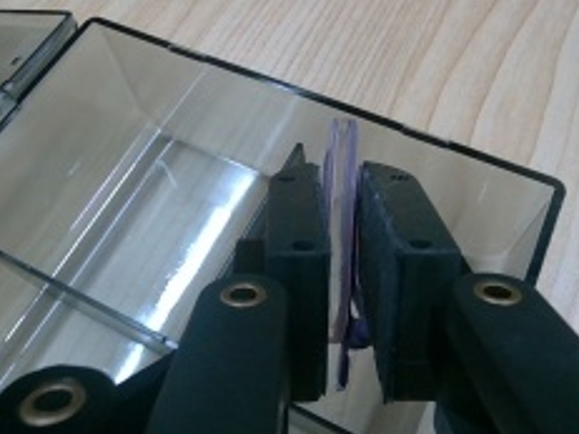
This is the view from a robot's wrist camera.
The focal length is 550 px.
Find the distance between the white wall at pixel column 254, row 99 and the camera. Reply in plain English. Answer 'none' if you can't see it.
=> none
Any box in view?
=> Yes
